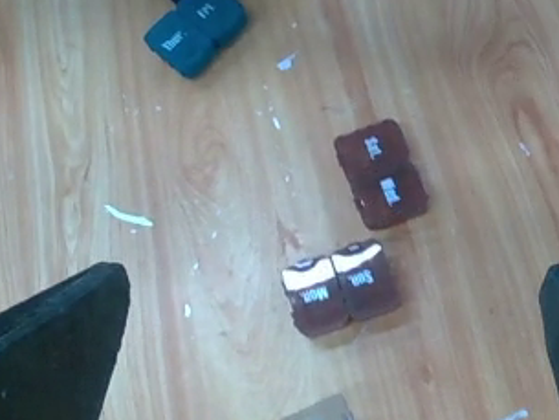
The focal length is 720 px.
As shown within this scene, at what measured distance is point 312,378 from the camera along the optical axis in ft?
1.30

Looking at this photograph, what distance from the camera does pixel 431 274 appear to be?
399 mm

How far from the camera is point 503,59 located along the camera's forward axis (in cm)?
43.0

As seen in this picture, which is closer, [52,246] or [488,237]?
[488,237]

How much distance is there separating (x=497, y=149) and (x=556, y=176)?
3.8cm

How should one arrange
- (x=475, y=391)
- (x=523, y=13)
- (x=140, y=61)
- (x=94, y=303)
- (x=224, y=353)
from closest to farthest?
(x=94, y=303), (x=475, y=391), (x=224, y=353), (x=523, y=13), (x=140, y=61)

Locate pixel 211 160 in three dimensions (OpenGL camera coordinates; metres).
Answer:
(-0.041, 0.031, -0.449)

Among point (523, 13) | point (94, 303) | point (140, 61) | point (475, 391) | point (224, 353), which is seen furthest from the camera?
point (140, 61)

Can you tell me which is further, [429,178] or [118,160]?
[118,160]

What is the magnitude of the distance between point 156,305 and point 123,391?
0.05 meters

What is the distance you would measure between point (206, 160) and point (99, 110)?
3.25 inches

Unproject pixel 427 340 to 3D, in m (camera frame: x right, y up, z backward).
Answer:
(0.082, -0.072, -0.389)

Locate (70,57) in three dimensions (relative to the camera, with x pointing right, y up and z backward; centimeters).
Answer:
(-13.9, 10.2, -49.4)

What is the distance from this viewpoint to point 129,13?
49.5cm

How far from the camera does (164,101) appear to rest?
1.538ft

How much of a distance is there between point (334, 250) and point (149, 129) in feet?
0.48

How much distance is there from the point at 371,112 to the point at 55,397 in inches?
13.38

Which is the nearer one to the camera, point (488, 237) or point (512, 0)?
point (488, 237)

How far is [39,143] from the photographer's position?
1.565 feet

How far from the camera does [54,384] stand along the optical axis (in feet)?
0.40

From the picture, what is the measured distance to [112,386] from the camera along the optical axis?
41.8 centimetres

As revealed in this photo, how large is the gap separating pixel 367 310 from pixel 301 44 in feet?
0.60

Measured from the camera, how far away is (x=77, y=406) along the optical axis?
0.13 m
